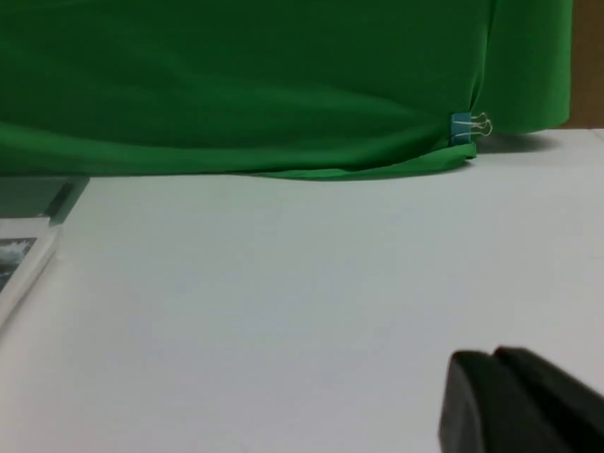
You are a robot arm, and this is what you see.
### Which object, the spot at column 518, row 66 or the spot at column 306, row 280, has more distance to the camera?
The spot at column 518, row 66

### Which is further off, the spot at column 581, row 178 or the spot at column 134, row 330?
The spot at column 581, row 178

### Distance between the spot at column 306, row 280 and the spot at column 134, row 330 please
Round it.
0.12 meters

